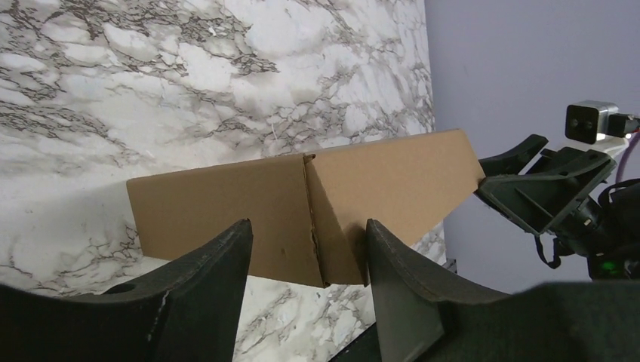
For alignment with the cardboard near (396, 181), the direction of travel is right.
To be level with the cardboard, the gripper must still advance 4.2 cm.
